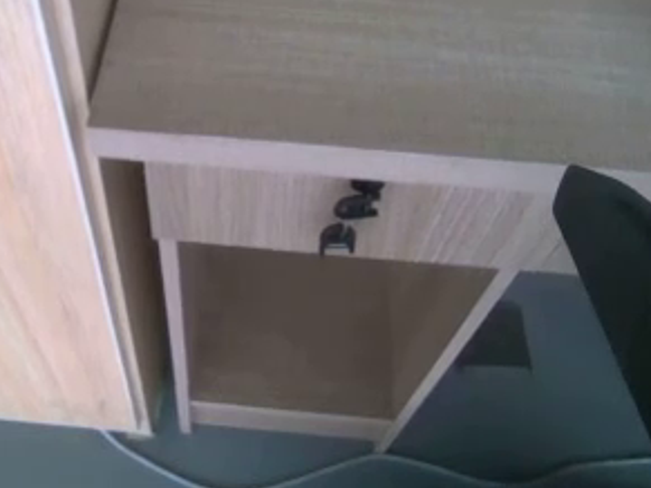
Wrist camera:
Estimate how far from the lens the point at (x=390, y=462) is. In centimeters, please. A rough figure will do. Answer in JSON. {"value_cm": 107}
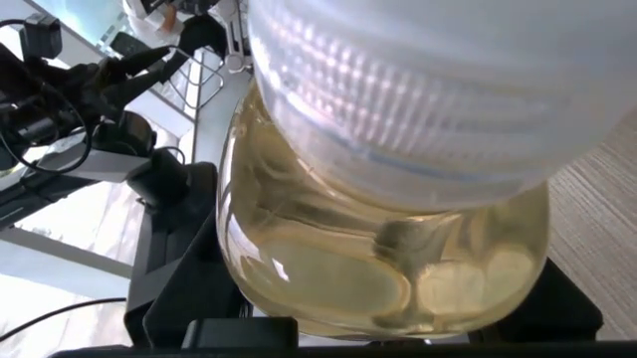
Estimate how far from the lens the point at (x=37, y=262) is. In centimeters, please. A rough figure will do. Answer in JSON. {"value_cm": 139}
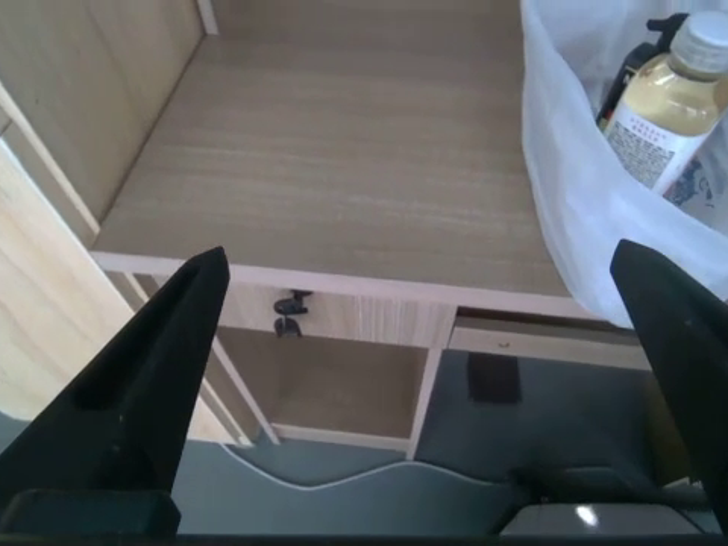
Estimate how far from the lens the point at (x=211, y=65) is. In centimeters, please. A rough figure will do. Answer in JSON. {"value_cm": 57}
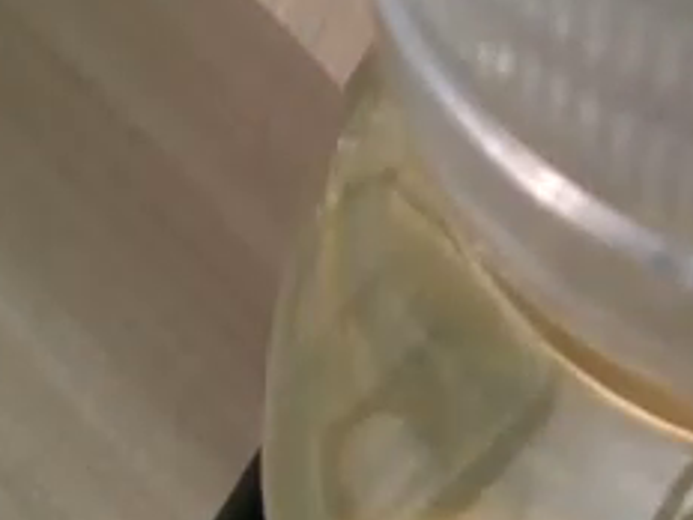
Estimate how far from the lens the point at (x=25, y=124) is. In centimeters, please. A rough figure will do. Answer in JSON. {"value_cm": 45}
